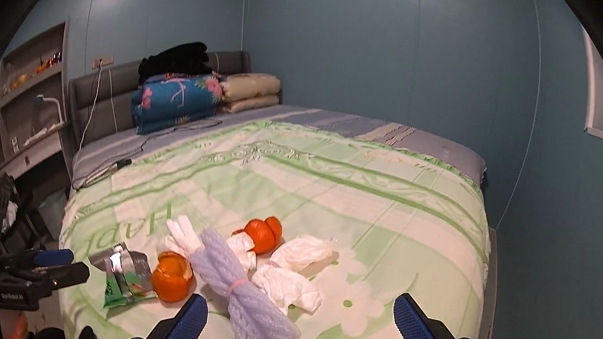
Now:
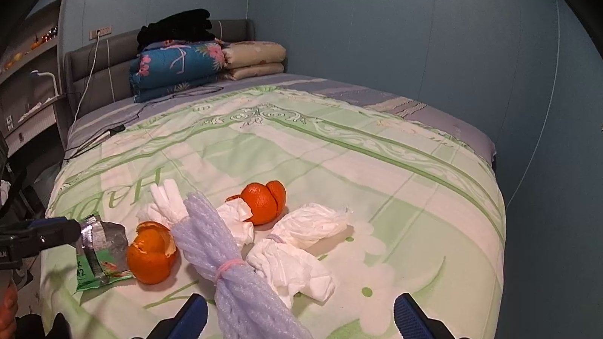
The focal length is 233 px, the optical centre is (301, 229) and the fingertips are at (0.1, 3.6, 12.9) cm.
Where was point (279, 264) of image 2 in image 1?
[276, 283]
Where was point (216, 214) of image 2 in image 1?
[226, 245]
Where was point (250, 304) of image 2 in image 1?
[255, 309]
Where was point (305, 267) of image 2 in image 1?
[297, 284]
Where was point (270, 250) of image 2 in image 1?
[269, 273]
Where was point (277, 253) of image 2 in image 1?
[275, 275]
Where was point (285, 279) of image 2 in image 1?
[282, 294]
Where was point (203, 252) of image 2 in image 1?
[217, 275]
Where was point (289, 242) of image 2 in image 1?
[285, 267]
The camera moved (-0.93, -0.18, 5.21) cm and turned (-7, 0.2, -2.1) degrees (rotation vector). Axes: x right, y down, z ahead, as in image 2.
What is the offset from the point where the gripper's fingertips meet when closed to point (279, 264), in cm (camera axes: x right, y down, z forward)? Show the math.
Match in image 1: (276, 283)
Lens distortion: too large to triangulate
Depth by eye ≈ 17.2 cm
Right of the camera = (x - centre x) · depth / focal length = (279 - 301) · 17.2 / 233 = -1.6 cm
Down from the camera = (y - centre y) · depth / focal length = (264 - 229) · 17.2 / 233 = 2.6 cm
Offset = (right, down, depth) - fingertips = (-1.6, 2.6, 17.2) - (0.1, 3.6, 12.9) = (-1.7, -1.0, 4.3) cm
Between the fingers? no
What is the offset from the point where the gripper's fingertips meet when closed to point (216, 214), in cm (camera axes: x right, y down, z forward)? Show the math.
Match in image 1: (226, 245)
Lens distortion: small
Without the rotation = (226, 245) rotated by (7, -0.2, 2.1) degrees = (225, 214)
Shift in x = 225 - 216 = 9 px, too small to triangulate
Depth by eye ≈ 16.8 cm
Right of the camera ≈ -6.5 cm
Down from the camera ≈ -1.1 cm
Offset = (right, down, depth) - fingertips = (-6.5, -1.1, 16.8) - (0.1, 3.6, 12.9) = (-6.6, -4.7, 3.9) cm
Between the fingers? no
